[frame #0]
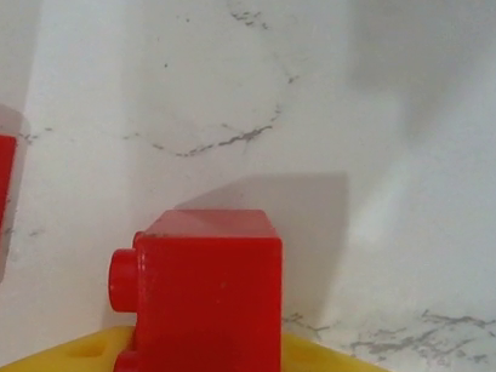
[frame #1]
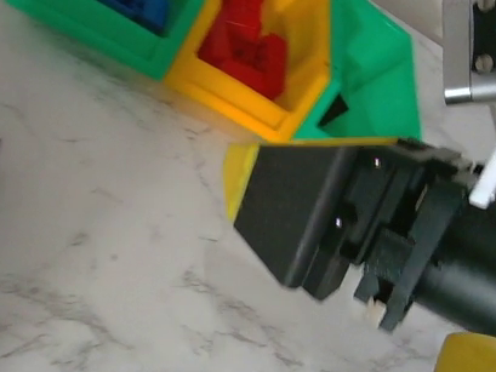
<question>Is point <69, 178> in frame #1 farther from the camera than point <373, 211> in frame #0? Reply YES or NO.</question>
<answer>YES.</answer>
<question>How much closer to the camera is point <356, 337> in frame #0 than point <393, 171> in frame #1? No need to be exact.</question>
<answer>7 centimetres.</answer>
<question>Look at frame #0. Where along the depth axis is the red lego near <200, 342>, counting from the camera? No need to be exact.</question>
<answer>Approximately 6 centimetres.</answer>
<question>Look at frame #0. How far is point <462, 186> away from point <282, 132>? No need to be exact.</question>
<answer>Approximately 4 centimetres.</answer>
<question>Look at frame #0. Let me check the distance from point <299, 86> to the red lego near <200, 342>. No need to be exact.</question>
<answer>Approximately 5 centimetres.</answer>
